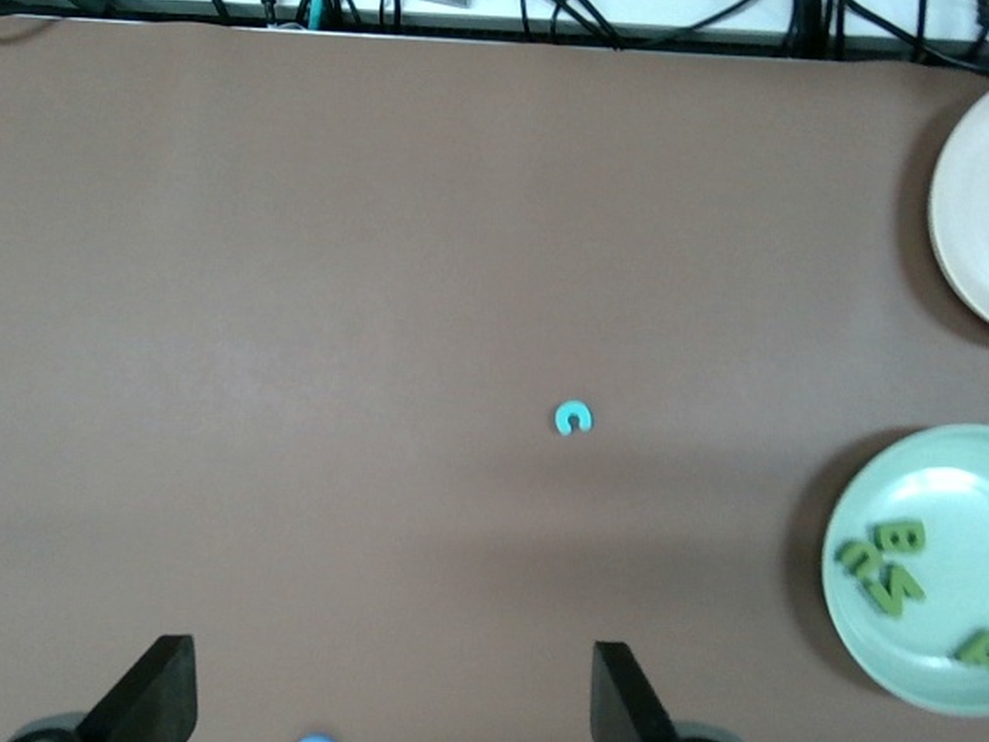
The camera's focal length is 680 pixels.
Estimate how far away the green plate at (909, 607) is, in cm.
47.1
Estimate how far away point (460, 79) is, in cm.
49.4
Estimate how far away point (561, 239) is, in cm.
49.2
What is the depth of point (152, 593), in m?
0.49
